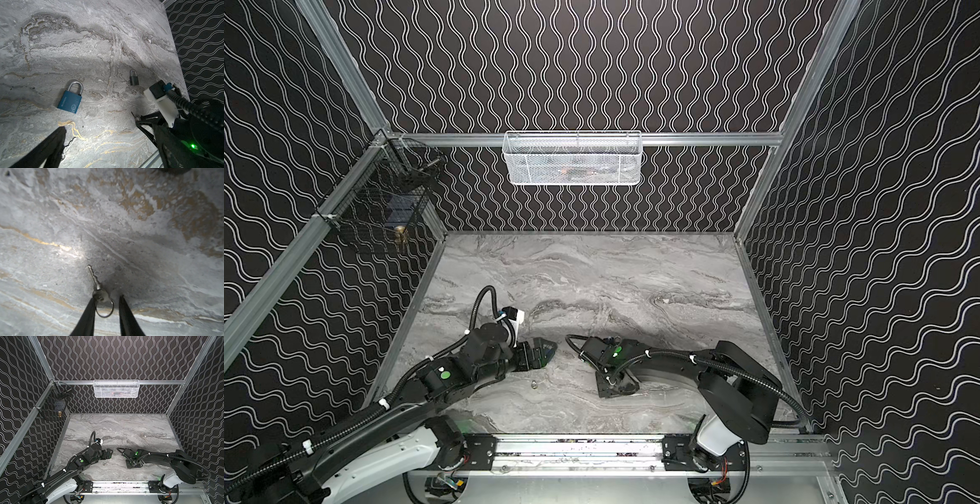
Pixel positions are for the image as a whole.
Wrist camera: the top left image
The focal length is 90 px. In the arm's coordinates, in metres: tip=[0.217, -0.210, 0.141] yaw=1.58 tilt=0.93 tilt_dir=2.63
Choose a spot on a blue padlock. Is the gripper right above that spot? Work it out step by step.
Blue padlock: at (70, 100)
Going straight down, the gripper lands at: (75, 121)
Error right in the picture ~ -0.019 m
Error up in the picture ~ 0.039 m
Picture right, in the arm's axes = (cos(yaw), sin(yaw)) = (cos(1.58), sin(1.58)) = (-0.009, 1.000)
Picture up, in the arm's axes = (-sin(yaw), cos(yaw)) = (-1.000, -0.009)
Move = error right * picture right + error up * picture up = -0.019 * (-0.009, 1.000) + 0.039 * (-1.000, -0.009) = (-0.039, -0.019) m
New position = tip + move = (0.217, -0.210) + (-0.039, -0.019) = (0.178, -0.229) m
Length of the move = sqrt((-0.039)**2 + (-0.019)**2) = 0.043 m
Lined up (within 0.02 m)? 0.043 >= 0.02, so no
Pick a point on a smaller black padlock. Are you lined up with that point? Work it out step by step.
Smaller black padlock: at (133, 79)
Going straight down, the gripper lands at: (75, 121)
Error right in the picture ~ 0.173 m
Error up in the picture ~ 0.111 m
Picture right, in the arm's axes = (cos(yaw), sin(yaw)) = (cos(1.58), sin(1.58)) = (-0.009, 1.000)
Picture up, in the arm's axes = (-sin(yaw), cos(yaw)) = (-1.000, -0.009)
Move = error right * picture right + error up * picture up = 0.173 * (-0.009, 1.000) + 0.111 * (-1.000, -0.009) = (-0.113, 0.172) m
New position = tip + move = (0.217, -0.210) + (-0.113, 0.172) = (0.104, -0.038) m
Length of the move = sqrt((-0.113)**2 + 0.172**2) = 0.206 m
Lined up (within 0.02 m)? 0.206 >= 0.02, so no
